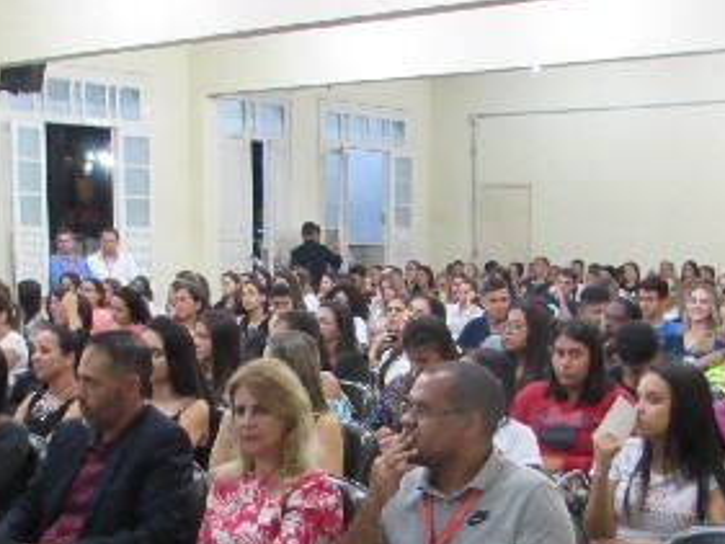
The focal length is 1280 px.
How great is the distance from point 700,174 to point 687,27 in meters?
5.62

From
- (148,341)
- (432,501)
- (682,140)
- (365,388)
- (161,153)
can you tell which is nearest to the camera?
(432,501)

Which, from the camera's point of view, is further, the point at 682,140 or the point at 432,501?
the point at 682,140

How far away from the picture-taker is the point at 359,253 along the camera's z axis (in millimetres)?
15933

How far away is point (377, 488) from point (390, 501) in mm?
88

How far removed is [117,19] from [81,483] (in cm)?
656

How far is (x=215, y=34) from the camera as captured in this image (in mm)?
9004

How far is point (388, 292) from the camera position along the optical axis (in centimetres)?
843

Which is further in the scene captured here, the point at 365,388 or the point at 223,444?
the point at 365,388

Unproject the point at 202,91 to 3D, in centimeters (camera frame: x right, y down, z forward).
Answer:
(-161, -179, 1299)

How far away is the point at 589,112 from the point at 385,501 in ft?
45.2

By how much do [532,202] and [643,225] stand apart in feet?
4.82

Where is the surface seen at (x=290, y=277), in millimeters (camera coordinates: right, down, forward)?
(-563, 45, 9921)

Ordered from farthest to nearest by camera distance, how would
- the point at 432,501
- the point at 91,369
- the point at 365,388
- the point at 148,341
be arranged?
the point at 365,388 > the point at 148,341 > the point at 91,369 > the point at 432,501

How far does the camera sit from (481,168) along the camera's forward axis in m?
16.9

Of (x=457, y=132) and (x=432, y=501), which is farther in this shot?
(x=457, y=132)

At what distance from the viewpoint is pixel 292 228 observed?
576 inches

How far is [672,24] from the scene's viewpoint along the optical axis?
9.98 meters

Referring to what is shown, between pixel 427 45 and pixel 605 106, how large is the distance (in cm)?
525

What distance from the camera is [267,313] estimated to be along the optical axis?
840 centimetres

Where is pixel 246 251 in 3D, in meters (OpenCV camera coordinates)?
(-1.27, -0.22, 13.95)

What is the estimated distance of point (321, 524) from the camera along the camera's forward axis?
9.55 feet

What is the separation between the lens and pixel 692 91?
15.3 metres
